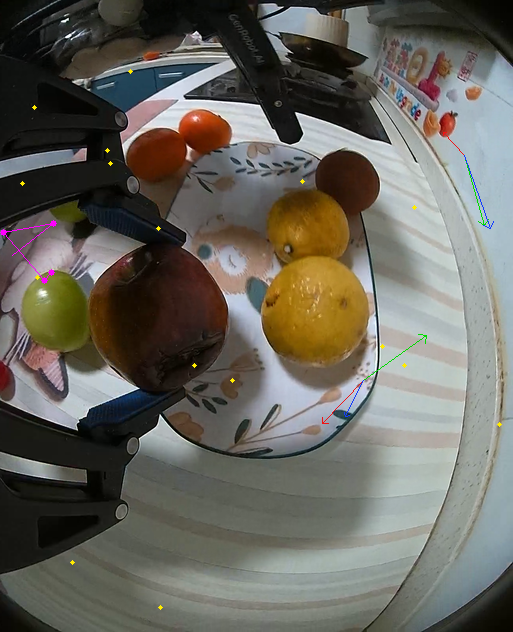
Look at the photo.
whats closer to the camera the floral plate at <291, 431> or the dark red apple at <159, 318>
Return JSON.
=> {"value": "dark red apple"}
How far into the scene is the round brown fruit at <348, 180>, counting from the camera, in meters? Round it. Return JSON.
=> {"value_m": 0.15}
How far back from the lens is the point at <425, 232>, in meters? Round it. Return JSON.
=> {"value_m": 0.23}
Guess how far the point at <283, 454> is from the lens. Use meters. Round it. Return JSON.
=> {"value_m": 0.12}
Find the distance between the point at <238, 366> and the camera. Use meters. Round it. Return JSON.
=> {"value_m": 0.15}
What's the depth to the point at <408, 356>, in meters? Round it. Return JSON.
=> {"value_m": 0.17}
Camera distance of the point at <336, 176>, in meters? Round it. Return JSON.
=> {"value_m": 0.16}
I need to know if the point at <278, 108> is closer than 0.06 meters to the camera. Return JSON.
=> {"value": false}
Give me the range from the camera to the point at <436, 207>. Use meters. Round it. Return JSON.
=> {"value_m": 0.25}
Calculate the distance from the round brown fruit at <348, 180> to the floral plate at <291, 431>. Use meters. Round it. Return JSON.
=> {"value_m": 0.18}
